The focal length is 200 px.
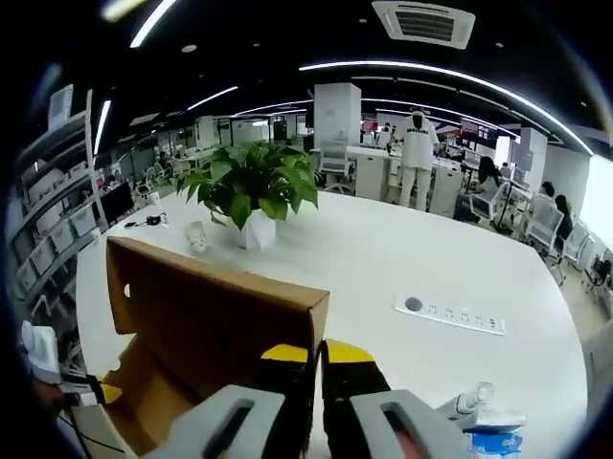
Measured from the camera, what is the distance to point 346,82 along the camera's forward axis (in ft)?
12.42

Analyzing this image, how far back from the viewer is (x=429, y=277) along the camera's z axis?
1.501ft

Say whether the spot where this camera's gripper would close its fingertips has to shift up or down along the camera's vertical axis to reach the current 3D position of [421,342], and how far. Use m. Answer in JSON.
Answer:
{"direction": "down", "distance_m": 0.123}

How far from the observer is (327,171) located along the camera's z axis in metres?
3.09

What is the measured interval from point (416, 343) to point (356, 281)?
20.0 centimetres

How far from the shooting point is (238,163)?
1.211ft

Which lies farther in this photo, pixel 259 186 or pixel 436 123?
pixel 436 123

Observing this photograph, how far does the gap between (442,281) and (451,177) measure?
269.9 centimetres

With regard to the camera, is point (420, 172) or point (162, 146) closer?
point (420, 172)

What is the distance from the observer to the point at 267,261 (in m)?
0.52

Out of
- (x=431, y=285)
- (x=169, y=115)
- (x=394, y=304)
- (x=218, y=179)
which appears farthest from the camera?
(x=169, y=115)

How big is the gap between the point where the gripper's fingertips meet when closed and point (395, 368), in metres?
0.24

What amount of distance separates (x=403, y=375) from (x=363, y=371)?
0.27 m

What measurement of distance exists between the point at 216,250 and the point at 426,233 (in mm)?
711

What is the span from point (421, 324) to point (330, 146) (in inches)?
124.11

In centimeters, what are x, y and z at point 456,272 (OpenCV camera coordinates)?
(39.0, 7.2, 46.9)

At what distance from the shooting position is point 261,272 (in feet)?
1.60

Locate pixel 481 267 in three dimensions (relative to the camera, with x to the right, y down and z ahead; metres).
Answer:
(0.513, 0.065, 0.478)

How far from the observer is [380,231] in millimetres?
660

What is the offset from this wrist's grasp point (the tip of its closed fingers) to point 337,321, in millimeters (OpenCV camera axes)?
(27, 87, 234)

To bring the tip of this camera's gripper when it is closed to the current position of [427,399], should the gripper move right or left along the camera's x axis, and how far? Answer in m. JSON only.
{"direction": "right", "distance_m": 0.161}

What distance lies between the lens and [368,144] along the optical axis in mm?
4776

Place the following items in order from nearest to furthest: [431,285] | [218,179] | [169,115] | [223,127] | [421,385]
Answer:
[421,385] → [218,179] → [431,285] → [169,115] → [223,127]

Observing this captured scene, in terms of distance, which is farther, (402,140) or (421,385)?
(402,140)

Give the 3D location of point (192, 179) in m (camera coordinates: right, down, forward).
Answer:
(-0.321, -0.172, 0.425)

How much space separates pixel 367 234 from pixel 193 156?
17.328 feet

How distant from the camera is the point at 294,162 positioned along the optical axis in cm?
48.1
